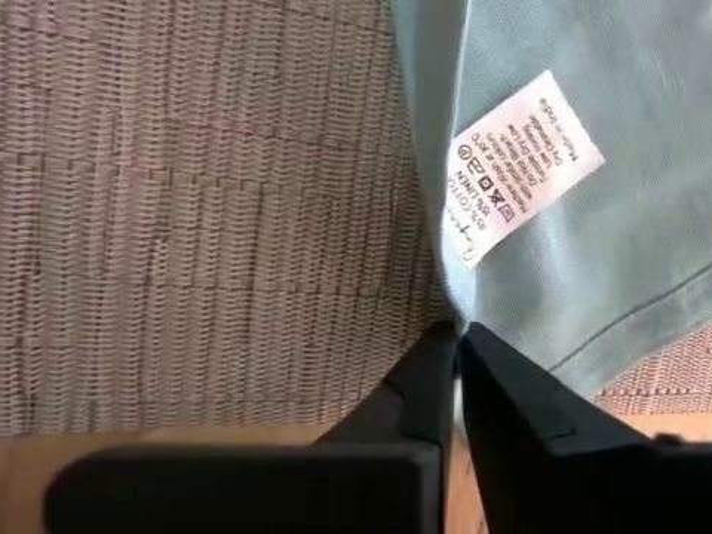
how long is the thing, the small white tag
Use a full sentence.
The span of the small white tag along its longest direction is 4.1 cm.
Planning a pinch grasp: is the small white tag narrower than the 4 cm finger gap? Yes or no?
yes
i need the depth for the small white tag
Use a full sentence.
Judging by eye, the small white tag is 11.3 cm from the camera.
